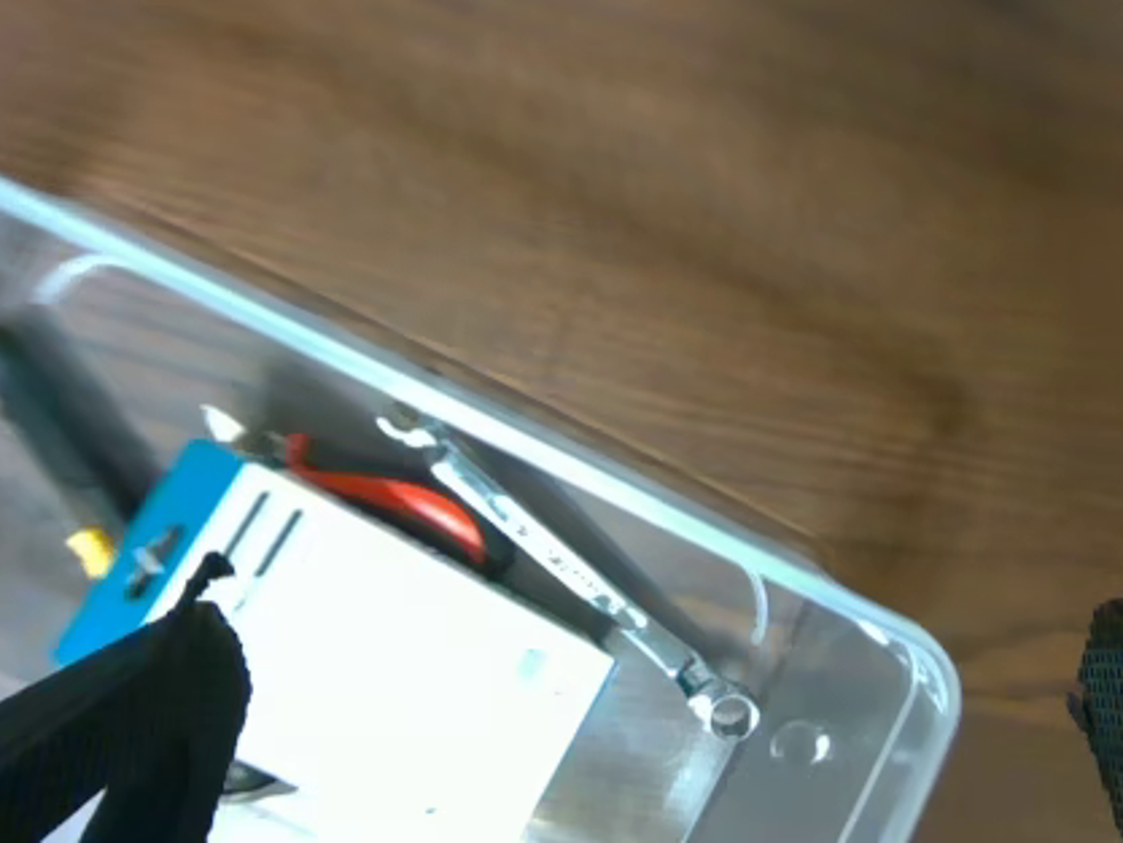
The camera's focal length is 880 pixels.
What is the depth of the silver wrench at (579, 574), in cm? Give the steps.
Real size ≈ 16.9 cm
Edges: (399, 408), (749, 731)
Size in pixels = √((749 − 399)² + (731 − 408)²) = 476 px
Depth = focal length × real size / size in pixels = 880 × 16.9 / 476 = 31.2 cm
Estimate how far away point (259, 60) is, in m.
0.294
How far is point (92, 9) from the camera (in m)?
0.290
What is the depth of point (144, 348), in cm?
29.6
